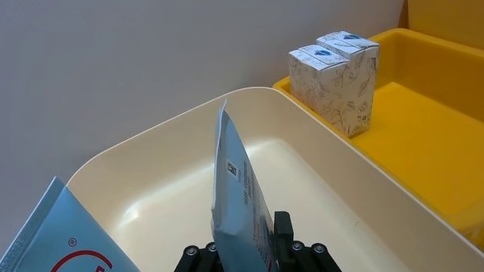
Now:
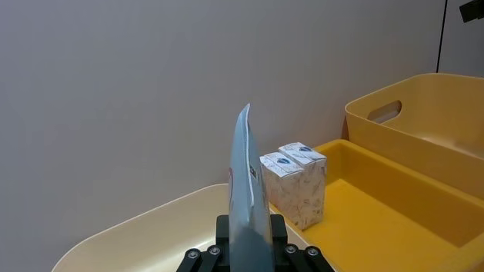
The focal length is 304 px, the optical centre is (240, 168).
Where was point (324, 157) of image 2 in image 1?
[376, 45]
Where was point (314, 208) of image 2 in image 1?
[359, 113]
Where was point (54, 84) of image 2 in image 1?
out of view
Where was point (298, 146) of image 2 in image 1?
[341, 35]
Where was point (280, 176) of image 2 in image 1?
[318, 69]
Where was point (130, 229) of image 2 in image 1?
[147, 142]
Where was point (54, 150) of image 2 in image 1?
[45, 46]
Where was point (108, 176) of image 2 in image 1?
[114, 79]
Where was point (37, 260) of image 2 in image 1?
[54, 176]
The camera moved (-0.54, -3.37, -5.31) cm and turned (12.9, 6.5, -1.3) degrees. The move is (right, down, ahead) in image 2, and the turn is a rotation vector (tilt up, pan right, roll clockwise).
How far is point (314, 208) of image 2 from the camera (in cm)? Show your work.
In image 1: (359, 113)
Lens distortion: small
Without the rotation = (359, 113) rotated by (-12.9, -6.5, 1.3) degrees = (320, 185)
Shift in y = 185 - 208 = -23 px
Pixels from centre = 185 - 168 = 17 px
Depth = (focal length * move down - pixels from centre * move ahead) / shift = (304 * (-3.37) - 17 * (-5.31)) / (-23) = (-1024.48 - (-90.27)) / (-23) = -934.21 / (-23) = 40.6 cm
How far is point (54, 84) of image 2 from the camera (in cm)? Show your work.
In image 1: out of view, so can't triangulate
Depth by eye ≈ 29.1 cm
